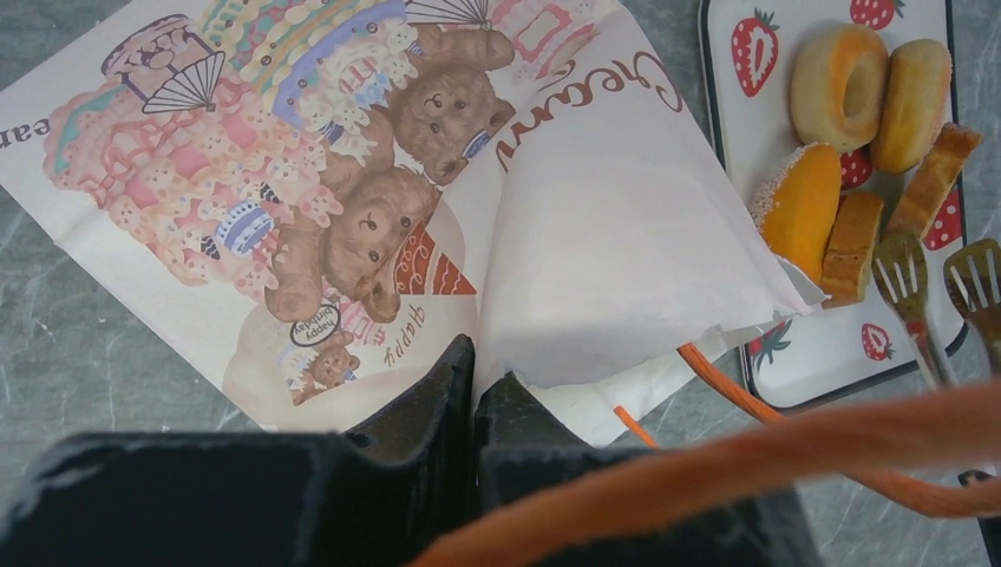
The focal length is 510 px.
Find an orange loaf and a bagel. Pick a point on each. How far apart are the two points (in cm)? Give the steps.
Orange loaf: pixel (793, 207), depth ≈ 35.9 cm
Bagel: pixel (843, 62), depth ≈ 37.8 cm
Offset in the image plane ≈ 12.2 cm
Depth offset = 37.8 - 35.9 = 1.9 cm
Distance = √(offset in the image plane² + depth offset²) = √(12.2² + 1.9²) = 12.3 cm
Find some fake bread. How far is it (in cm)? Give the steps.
Position in the image: (859, 213)
Edges: (840, 305), (861, 192)
Size in pixels = √((861 - 840)² + (305 - 192)²) = 115 px
True size ≈ 9.2 cm
Depth = focal length · true size / size in pixels = 510 · 9.2 / 115 = 40.8 cm
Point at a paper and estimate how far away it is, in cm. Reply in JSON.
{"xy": [348, 180], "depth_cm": 30.9}
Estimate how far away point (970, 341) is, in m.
0.50
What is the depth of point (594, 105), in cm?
17.5
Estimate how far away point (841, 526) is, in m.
0.47
